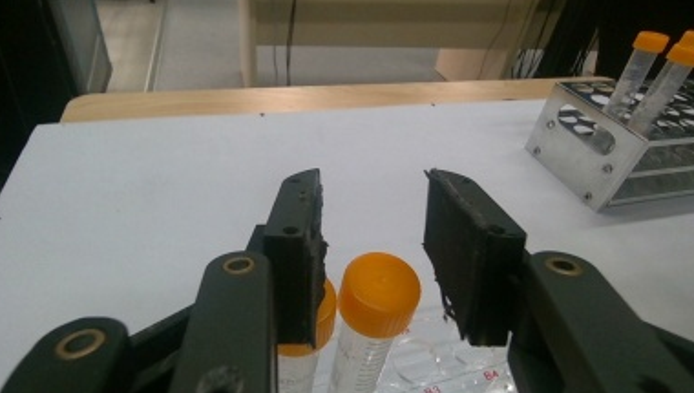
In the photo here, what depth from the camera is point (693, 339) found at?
0.835ft

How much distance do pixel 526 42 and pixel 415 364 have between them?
185.9 centimetres

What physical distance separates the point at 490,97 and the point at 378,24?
1142mm

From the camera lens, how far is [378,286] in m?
0.10

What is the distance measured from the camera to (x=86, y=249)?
247 mm

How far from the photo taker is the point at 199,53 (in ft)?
7.43

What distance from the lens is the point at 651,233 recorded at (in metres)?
0.33

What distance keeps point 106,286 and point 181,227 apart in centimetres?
6.0

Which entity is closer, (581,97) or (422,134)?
(581,97)

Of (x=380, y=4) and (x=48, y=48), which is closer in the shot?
(x=48, y=48)

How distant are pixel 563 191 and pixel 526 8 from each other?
158.5cm

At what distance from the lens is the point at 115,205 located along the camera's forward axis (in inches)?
10.99

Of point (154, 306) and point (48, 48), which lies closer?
point (154, 306)

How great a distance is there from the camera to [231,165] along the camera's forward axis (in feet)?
1.09

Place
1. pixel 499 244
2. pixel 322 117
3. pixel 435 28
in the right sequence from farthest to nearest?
pixel 435 28, pixel 322 117, pixel 499 244

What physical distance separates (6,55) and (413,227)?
1231 mm

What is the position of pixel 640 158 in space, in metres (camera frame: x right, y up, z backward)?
(0.225, 0.029, -0.310)

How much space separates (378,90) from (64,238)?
0.40 meters

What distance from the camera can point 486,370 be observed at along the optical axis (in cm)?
21.9

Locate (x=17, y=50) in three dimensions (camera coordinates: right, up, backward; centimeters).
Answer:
(-88.2, 39.1, -102.3)

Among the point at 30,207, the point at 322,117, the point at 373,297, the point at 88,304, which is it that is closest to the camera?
the point at 373,297

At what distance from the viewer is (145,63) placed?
6.853 ft

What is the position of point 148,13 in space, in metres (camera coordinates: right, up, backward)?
(-1.394, 1.285, -2.725)
